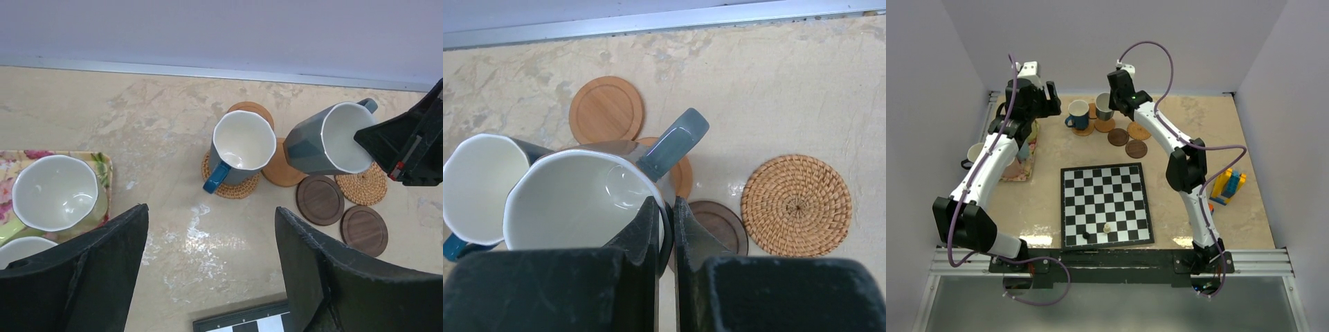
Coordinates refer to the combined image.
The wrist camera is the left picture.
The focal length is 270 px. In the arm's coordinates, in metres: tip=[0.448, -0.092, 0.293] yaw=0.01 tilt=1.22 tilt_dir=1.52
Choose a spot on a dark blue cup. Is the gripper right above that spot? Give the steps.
Dark blue cup: at (239, 147)
Where the gripper would land: (186, 251)
Offset right in the image ≈ 0.071 m
Offset up in the image ≈ 0.151 m
Image right, in the arm's axes = (cos(yaw), sin(yaw)) = (cos(0.01), sin(0.01)) = (1.000, 0.010)
Image up, in the arm's axes = (-sin(yaw), cos(yaw)) = (-0.010, 1.000)
Move = offset right * image right + offset up * image up = 0.071 * (1.000, 0.010) + 0.151 * (-0.010, 1.000) = (0.069, 0.152) m
Target = tip + move = (0.448, -0.092) + (0.069, 0.152) = (0.517, 0.060) m
Distance to move = sqrt(0.069^2 + 0.152^2) = 0.167 m
Lined up (within 0.02 m)? 0.167 >= 0.02, so no
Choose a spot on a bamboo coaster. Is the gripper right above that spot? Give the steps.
Bamboo coaster: at (278, 169)
Where the gripper would land: (186, 251)
Offset right in the image ≈ 0.150 m
Offset up in the image ≈ 0.138 m
Image right, in the arm's axes = (cos(yaw), sin(yaw)) = (cos(0.01), sin(0.01)) = (1.000, 0.010)
Image up, in the arm's axes = (-sin(yaw), cos(yaw)) = (-0.010, 1.000)
Move = offset right * image right + offset up * image up = 0.150 * (1.000, 0.010) + 0.138 * (-0.010, 1.000) = (0.149, 0.140) m
Target = tip + move = (0.448, -0.092) + (0.149, 0.140) = (0.597, 0.048) m
Distance to move = sqrt(0.149^2 + 0.140^2) = 0.204 m
Lined up (within 0.02 m)? 0.204 >= 0.02, so no
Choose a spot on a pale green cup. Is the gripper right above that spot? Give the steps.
Pale green cup: at (54, 192)
Where the gripper would land: (186, 251)
Offset right in the image ≈ -0.165 m
Offset up in the image ≈ 0.060 m
Image right, in the arm's axes = (cos(yaw), sin(yaw)) = (cos(0.01), sin(0.01)) = (1.000, 0.010)
Image up, in the arm's axes = (-sin(yaw), cos(yaw)) = (-0.010, 1.000)
Move = offset right * image right + offset up * image up = -0.165 * (1.000, 0.010) + 0.060 * (-0.010, 1.000) = (-0.166, 0.058) m
Target = tip + move = (0.448, -0.092) + (-0.166, 0.058) = (0.282, -0.034) m
Distance to move = sqrt((-0.166)^2 + 0.058^2) = 0.176 m
Lined up (within 0.02 m)? 0.176 >= 0.02, so no
